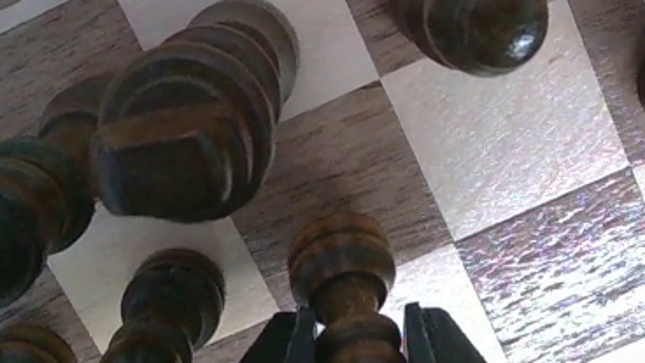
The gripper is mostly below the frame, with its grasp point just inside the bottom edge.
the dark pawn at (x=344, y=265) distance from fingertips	1.2 cm
